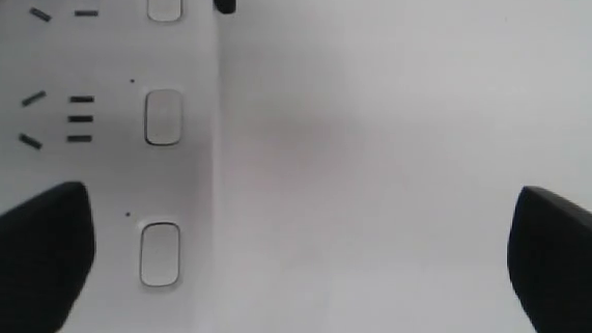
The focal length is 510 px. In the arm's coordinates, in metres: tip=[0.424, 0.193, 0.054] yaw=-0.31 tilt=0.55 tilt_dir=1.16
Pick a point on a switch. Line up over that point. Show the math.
Switch: pixel (164, 112)
Spot straight below the gripper: (283, 230)
Gap right in the image ≈ -0.042 m
Gap up in the image ≈ 0.038 m
Image right, in the arm's axes = (cos(yaw), sin(yaw)) = (cos(-0.31), sin(-0.31)) = (0.952, -0.305)
Image up, in the arm's axes = (-sin(yaw), cos(yaw)) = (0.305, 0.952)
Move = gap right · image right + gap up · image up = -0.042 · (0.952, -0.305) + 0.038 · (0.305, 0.952) = (-0.028, 0.049) m
New position = tip + move = (0.424, 0.193) + (-0.028, 0.049) = (0.396, 0.242) m
Length of the move = √((-0.028)² + 0.049²) = 0.056 m
Lined up to begin with (within 0.02 m)? 0.056 ≥ 0.02, so no
